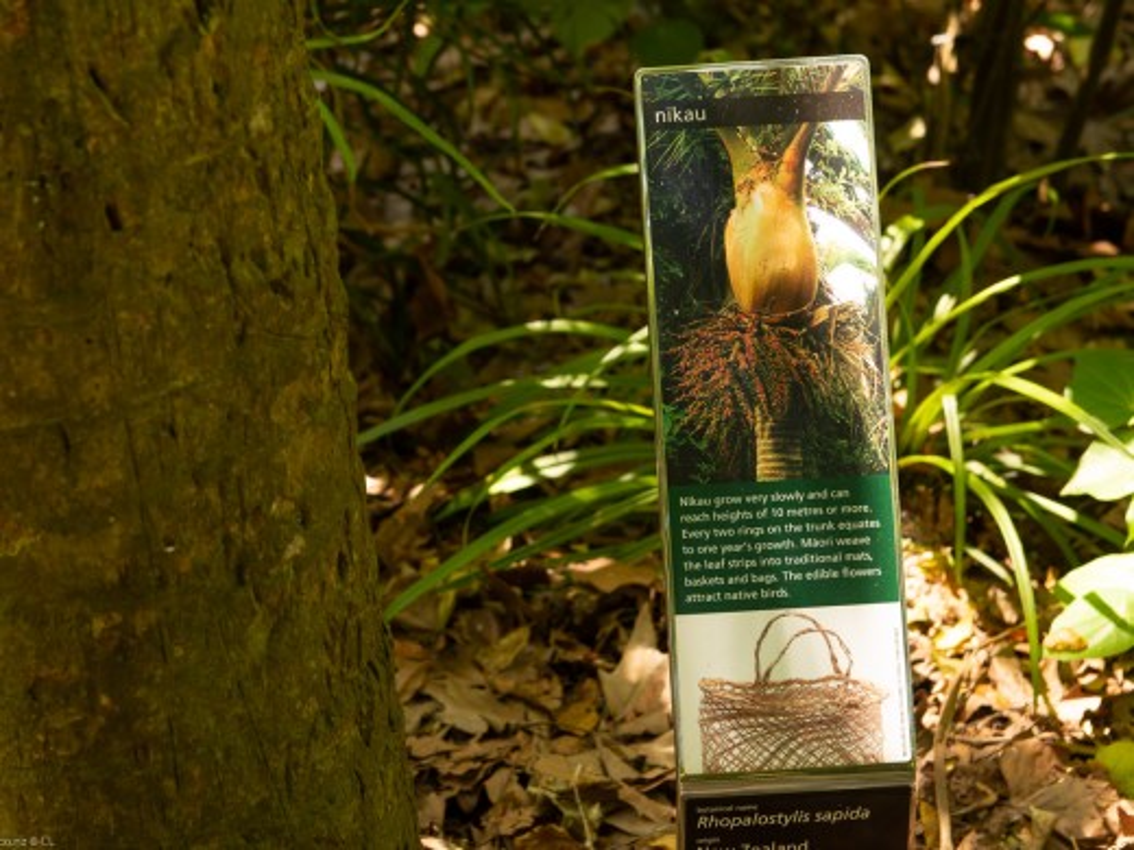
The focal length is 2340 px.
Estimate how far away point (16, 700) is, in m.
0.961
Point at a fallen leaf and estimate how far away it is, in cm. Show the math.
Position in the image: (637, 674)
Edges: (631, 718), (648, 604)
Size in pixels = sqrt((648 - 631)^2 + (718 - 604)^2) = 115 px
Physical size ≈ 6.5 cm
Depth = focal length * physical size / size in pixels = 2340 * 6.5 / 115 = 132.3 cm
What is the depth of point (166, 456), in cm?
94.1
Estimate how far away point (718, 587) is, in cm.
111.0
